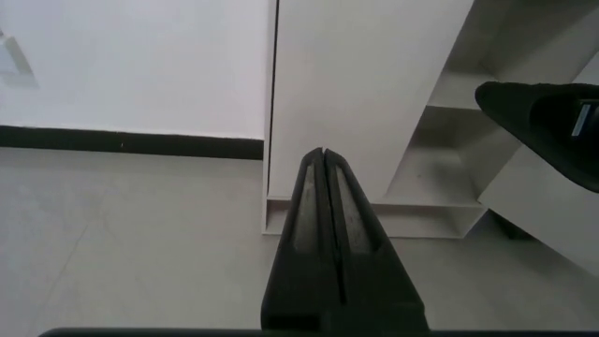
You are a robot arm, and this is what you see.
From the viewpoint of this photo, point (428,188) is 73 centimetres away.
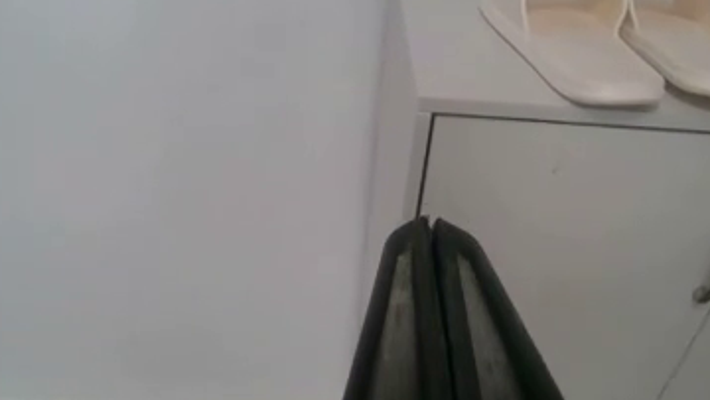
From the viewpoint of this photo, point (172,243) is 84 centimetres away.
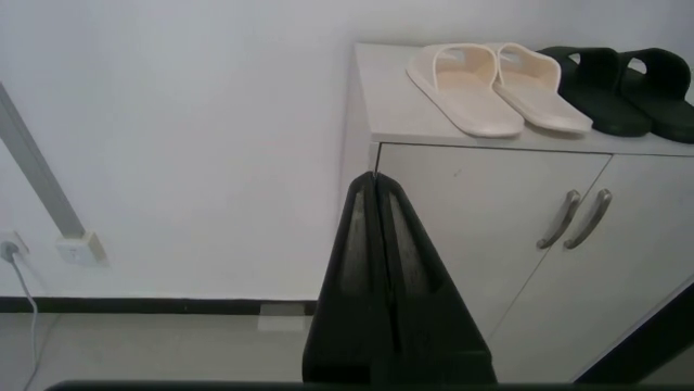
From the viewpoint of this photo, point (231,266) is 91 centimetres away.
